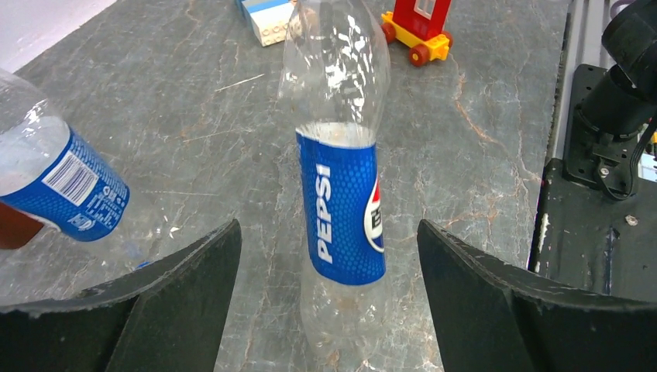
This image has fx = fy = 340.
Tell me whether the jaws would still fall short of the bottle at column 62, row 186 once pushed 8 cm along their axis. No.
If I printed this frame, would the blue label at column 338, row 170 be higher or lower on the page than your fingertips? Higher.
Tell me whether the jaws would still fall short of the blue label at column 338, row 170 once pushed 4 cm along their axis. No.
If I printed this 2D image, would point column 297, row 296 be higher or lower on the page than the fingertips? Lower.
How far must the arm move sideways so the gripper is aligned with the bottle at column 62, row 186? 17.6 cm left.
